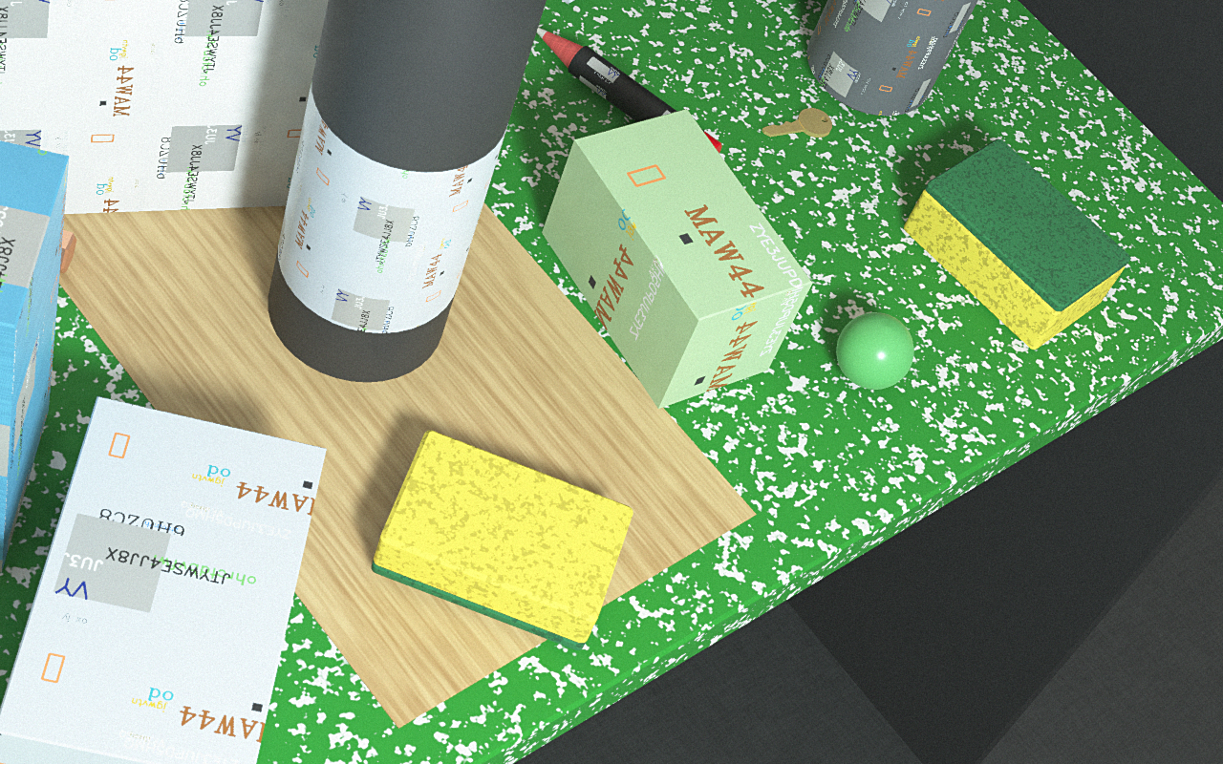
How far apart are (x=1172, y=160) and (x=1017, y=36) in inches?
4.79

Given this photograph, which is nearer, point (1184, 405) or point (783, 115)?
point (783, 115)

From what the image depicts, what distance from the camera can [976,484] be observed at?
1.148 meters

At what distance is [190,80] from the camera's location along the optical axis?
1017 mm

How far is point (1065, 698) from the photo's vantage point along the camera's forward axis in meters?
2.051

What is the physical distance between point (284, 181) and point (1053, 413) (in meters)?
0.420

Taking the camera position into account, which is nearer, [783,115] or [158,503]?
[158,503]

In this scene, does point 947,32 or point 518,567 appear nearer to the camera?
point 518,567

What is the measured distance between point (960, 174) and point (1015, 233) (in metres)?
0.046

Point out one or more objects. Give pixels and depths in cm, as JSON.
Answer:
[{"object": "box", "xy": [674, 257], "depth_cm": 105.4}]

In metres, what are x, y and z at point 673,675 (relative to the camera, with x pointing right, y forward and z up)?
(0.055, 1.958, -0.263)

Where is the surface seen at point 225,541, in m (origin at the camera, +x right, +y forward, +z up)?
(-0.161, 0.912, -0.066)

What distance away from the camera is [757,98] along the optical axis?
4.082 feet

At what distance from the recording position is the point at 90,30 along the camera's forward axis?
3.196 feet

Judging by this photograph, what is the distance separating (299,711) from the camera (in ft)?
3.103

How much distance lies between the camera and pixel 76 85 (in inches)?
39.39

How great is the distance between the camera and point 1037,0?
151.1 centimetres

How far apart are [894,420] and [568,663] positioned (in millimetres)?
239
